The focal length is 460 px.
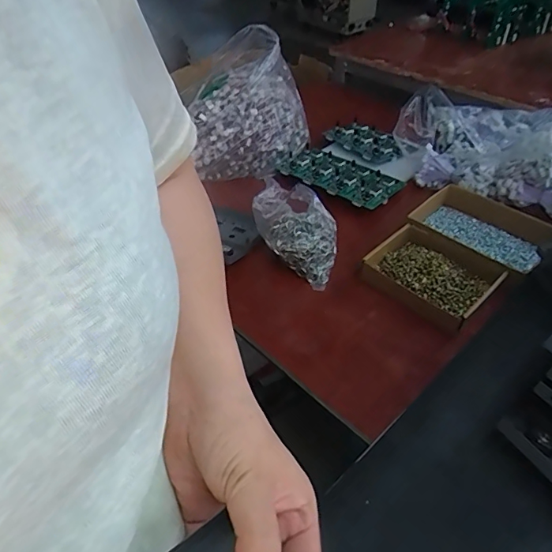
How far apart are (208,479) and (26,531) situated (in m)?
0.090

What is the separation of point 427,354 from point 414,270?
0.144 meters

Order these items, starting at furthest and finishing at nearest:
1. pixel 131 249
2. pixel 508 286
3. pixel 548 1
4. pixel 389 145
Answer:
pixel 548 1 → pixel 389 145 → pixel 508 286 → pixel 131 249

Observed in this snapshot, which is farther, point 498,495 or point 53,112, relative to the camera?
point 498,495

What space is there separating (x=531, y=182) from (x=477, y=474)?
0.616 metres

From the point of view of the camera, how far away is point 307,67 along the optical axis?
1656 millimetres

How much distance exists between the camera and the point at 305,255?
723 millimetres

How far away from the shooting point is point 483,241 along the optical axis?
2.602 feet

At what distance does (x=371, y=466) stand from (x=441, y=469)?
0.067 meters

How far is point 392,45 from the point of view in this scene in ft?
4.491

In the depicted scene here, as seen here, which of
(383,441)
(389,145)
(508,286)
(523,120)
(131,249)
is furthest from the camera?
(389,145)

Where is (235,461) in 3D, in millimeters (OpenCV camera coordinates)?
(-20, 93, 232)

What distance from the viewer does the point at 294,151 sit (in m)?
0.965

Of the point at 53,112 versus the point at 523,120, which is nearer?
the point at 53,112

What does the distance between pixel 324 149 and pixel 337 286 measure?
400mm

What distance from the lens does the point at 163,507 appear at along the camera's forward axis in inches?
9.73

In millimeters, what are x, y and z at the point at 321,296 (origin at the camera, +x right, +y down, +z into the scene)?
(72, 32, 727)

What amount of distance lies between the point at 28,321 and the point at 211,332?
14.4 centimetres

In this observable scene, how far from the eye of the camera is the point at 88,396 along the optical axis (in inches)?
6.73

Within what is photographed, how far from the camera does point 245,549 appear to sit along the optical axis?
0.669 feet

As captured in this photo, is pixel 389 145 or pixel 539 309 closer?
pixel 539 309

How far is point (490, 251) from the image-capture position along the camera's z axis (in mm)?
778

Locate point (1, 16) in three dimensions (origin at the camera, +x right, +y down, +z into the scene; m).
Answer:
(-0.095, -0.089, 0.157)
